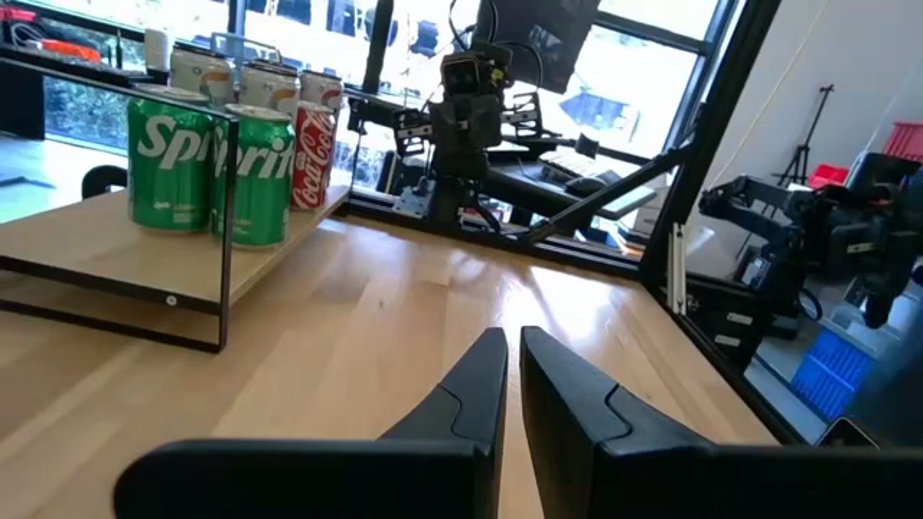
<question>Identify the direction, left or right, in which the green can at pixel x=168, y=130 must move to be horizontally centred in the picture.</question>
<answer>right</answer>
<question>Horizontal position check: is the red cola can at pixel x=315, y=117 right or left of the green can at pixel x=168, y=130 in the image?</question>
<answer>right</answer>
